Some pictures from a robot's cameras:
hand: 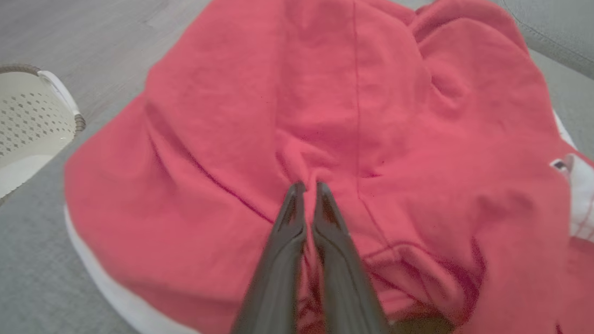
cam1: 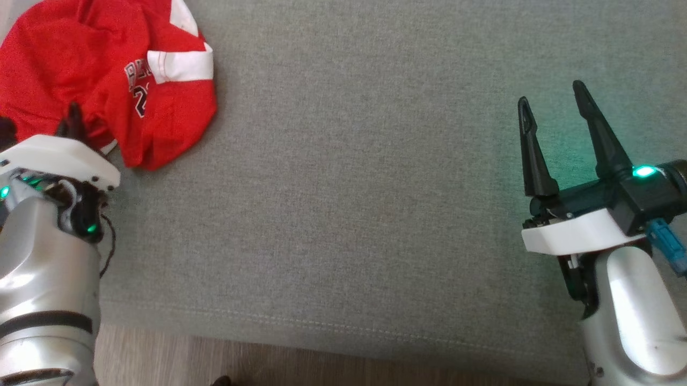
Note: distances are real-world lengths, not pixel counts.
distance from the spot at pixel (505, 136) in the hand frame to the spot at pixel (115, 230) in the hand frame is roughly 0.16 m
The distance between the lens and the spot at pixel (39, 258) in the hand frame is 0.10 m.
